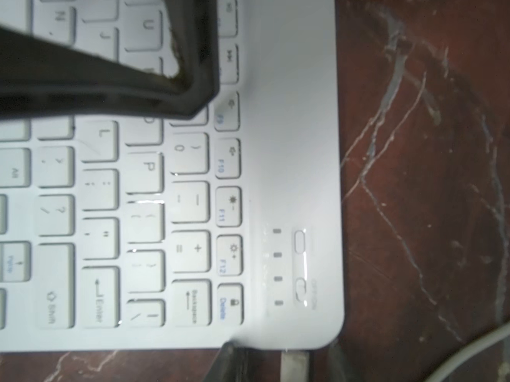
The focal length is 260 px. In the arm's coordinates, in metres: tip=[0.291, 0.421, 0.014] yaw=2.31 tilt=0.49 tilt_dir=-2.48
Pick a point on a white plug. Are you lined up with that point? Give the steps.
White plug: pixel (294, 376)
Where the gripper would land: (280, 355)
Gap right in the picture ≈ 0.004 m
Gap up in the picture ≈ -0.006 m
Picture right, in the arm's axes = (cos(yaw), sin(yaw)) = (cos(2.31), sin(2.31)) = (-0.674, 0.739)
Picture up, in the arm's axes = (-sin(yaw), cos(yaw)) = (-0.739, -0.674)
Move = gap right × picture right + gap up × picture up = 0.004 × (-0.674, 0.739) + (-0.006) × (-0.739, -0.674) = (0.002, 0.007) m
Target = tip + move = (0.291, 0.421) + (0.002, 0.007) = (0.293, 0.428) m
Distance to move = √(0.002² + 0.007²) = 0.007 m
Lined up (within 0.02 m)? 0.007 < 0.02, so yes
